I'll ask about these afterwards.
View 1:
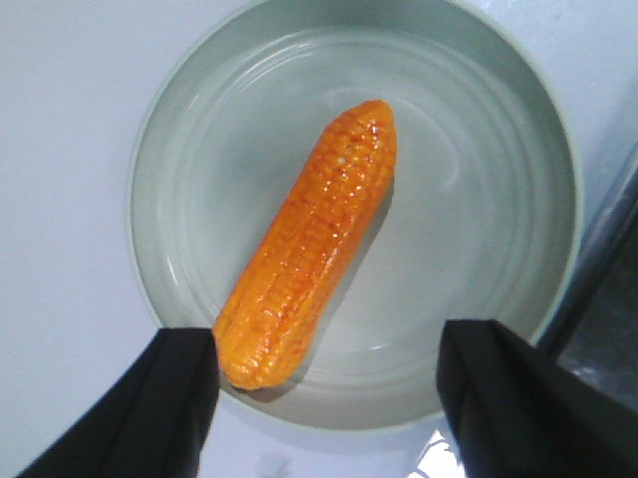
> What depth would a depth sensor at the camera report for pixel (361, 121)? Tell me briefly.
About 19.7 centimetres.
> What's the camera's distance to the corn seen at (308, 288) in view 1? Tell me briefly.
Depth: 19.8 centimetres.
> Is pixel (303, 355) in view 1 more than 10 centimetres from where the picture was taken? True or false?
True.
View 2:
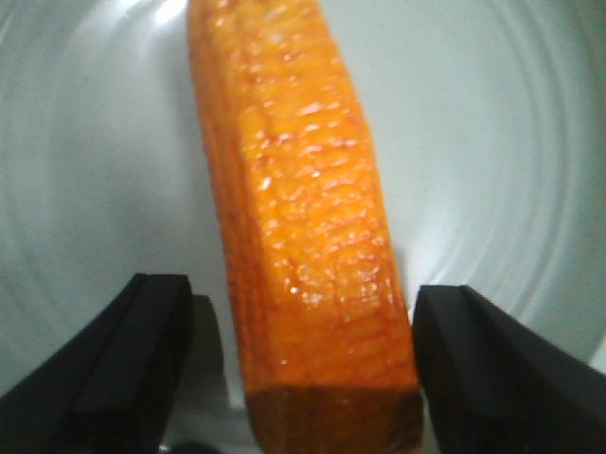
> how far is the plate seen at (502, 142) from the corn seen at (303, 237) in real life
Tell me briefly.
It's about 8.2 centimetres.
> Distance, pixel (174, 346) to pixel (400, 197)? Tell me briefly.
Around 8.0 centimetres.
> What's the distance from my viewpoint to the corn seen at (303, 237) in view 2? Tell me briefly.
Around 9.9 centimetres.
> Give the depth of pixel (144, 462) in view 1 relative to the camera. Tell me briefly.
Roughly 7.8 centimetres from the viewpoint.
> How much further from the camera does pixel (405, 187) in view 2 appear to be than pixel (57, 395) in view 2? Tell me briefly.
Estimated 7.2 centimetres.
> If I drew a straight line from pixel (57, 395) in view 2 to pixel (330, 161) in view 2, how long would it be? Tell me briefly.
I get 6.6 centimetres.
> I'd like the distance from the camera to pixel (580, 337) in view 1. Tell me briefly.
18.4 centimetres from the camera.
